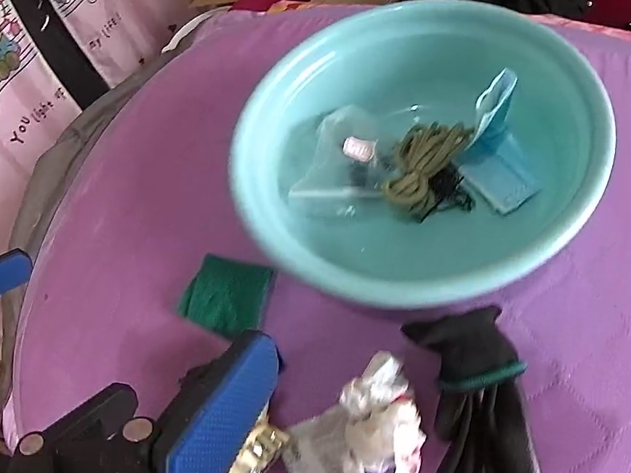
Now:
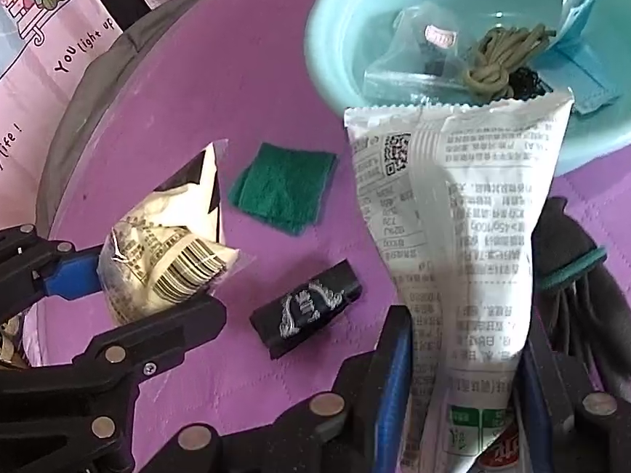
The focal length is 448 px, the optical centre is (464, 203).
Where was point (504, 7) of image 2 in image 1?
[426, 99]
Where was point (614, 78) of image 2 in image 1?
[536, 170]
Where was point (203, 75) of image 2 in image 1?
[145, 176]
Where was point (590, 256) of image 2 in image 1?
[503, 371]
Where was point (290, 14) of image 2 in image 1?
[223, 110]
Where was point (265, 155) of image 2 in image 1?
[209, 268]
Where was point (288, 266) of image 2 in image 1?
hidden
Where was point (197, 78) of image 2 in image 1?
[140, 180]
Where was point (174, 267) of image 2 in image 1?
moved
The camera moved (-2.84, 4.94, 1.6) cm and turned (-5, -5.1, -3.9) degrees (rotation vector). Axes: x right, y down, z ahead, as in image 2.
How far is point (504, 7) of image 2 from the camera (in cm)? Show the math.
Same point in image 1: (426, 99)
Lens distortion: too large to triangulate
Depth by eye ≈ 38.9 cm
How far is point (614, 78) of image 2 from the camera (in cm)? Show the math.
Same point in image 1: (536, 170)
Lens distortion: too large to triangulate
Depth by eye ≈ 34.3 cm
